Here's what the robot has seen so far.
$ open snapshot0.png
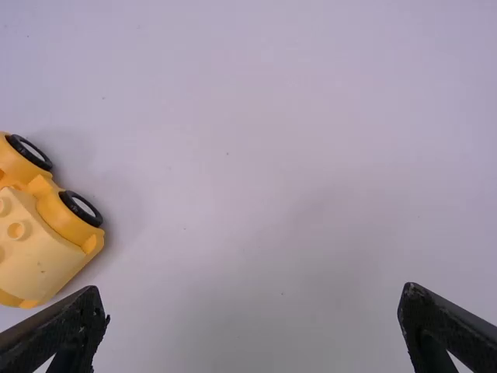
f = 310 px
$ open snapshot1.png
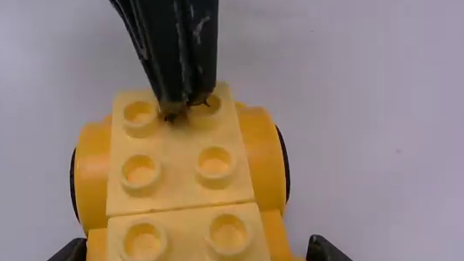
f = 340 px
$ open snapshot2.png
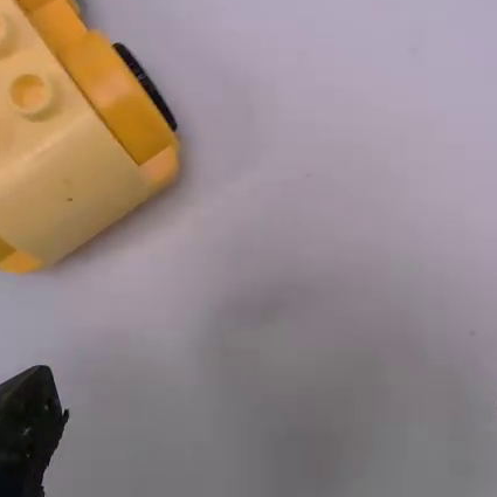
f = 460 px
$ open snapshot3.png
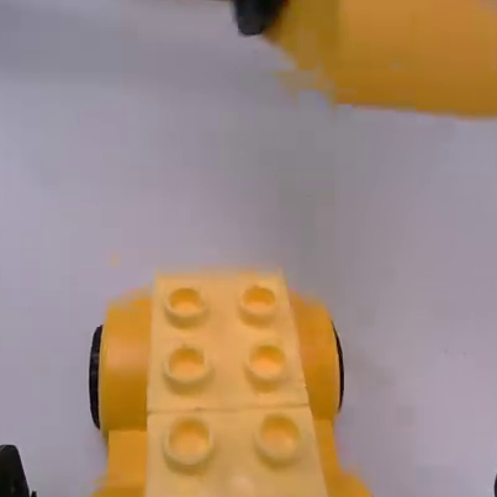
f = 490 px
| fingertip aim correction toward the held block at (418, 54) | Right by 0.9 inches, up by 2.9 inches |
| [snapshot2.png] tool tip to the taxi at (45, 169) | 2.7 inches |
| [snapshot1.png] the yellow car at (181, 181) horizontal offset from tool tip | Left by 0.2 inches |
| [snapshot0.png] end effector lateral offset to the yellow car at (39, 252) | Left by 3.9 inches |
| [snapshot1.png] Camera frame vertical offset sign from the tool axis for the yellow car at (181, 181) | Up |
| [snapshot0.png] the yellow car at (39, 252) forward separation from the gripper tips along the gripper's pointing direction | 1.7 inches |
